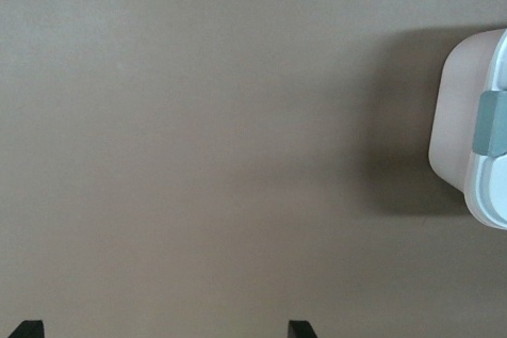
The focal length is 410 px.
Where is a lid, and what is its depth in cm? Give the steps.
Pixel: (499, 176)
Edge pixels: (497, 48), (497, 226)
Size in the image = 226 - 48 = 178 px
True size: about 18.5 cm
Depth = focal length * true size / size in the image = 410 * 18.5 / 178 = 42.6 cm
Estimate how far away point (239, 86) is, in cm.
55.3
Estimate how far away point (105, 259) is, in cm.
63.6
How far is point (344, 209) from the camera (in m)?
0.599
